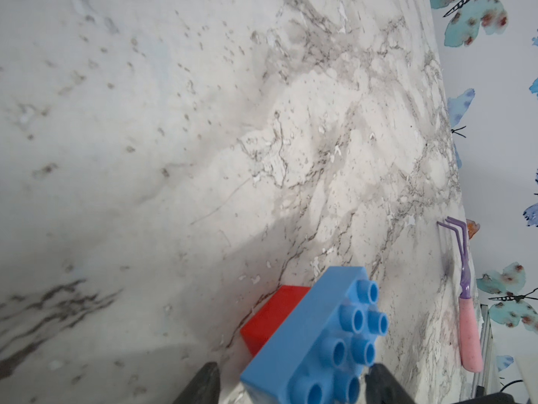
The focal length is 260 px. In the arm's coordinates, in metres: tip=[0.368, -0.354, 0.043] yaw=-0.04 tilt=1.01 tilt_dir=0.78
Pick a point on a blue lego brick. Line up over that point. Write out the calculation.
Blue lego brick: at (299, 378)
Going straight down, the gripper lands at: (291, 373)
Error right in the image ≈ -0.014 m (measured in the arm's xy plane; from this camera angle, the point appears right of the landing spot)
Error up in the image ≈ 0.004 m
Image right, in the arm's axes = (cos(yaw), sin(yaw)) = (cos(-0.04), sin(-0.04)) = (0.999, -0.040)
Image up, in the arm's axes = (-sin(yaw), cos(yaw)) = (0.040, 0.999)
Move = error right · image right + error up · image up = -0.014 · (0.999, -0.040) + 0.004 · (0.040, 0.999) = (-0.014, 0.005) m
Goal = tip + move = (0.368, -0.354) + (-0.014, 0.005) = (0.354, -0.349) m
Length of the move = √((-0.014)² + 0.005²) = 0.015 m
Lined up to begin with (within 0.02 m)? 0.015 < 0.02, so yes
